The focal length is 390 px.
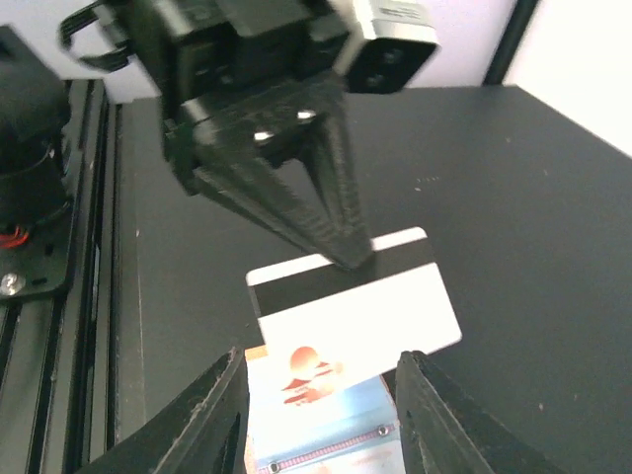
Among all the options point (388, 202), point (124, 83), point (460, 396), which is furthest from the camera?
point (124, 83)

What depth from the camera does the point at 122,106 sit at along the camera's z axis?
0.54 m

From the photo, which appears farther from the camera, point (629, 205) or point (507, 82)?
point (507, 82)

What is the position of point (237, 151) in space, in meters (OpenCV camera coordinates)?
(-0.027, -0.031, 0.140)

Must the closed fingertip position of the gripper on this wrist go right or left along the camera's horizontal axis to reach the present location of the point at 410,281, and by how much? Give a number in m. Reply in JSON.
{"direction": "right", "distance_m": 0.040}

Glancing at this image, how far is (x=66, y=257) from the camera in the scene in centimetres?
31.3

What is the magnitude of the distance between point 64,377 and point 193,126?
21.1 centimetres

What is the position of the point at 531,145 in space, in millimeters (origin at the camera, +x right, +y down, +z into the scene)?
(328, -138, 572)

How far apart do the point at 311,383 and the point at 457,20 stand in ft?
2.45

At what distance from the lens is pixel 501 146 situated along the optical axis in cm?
55.9

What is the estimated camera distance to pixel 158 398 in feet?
0.83

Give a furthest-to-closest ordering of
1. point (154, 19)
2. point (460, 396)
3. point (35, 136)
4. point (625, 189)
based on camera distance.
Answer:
point (625, 189)
point (35, 136)
point (154, 19)
point (460, 396)

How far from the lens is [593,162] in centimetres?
55.7

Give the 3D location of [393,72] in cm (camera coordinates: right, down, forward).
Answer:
(4.1, -8.4, 19.4)

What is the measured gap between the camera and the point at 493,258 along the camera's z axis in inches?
15.13

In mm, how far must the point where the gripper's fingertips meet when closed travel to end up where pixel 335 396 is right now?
178

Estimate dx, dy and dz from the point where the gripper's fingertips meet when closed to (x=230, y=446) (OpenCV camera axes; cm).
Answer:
(-2.1, 1.3, -1.1)

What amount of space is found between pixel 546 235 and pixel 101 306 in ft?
1.45

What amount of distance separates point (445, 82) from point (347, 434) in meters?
0.72

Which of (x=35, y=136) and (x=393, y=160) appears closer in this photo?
(x=35, y=136)

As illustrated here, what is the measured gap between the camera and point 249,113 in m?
0.14

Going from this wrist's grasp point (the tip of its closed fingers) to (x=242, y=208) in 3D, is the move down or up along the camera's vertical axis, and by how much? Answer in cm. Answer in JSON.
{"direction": "up", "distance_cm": 4.6}

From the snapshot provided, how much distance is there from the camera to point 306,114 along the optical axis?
0.15 m

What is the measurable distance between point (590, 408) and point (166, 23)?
35.1 centimetres

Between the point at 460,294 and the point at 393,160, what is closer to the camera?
the point at 460,294

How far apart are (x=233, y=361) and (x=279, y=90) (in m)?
0.11

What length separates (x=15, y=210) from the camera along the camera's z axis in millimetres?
308
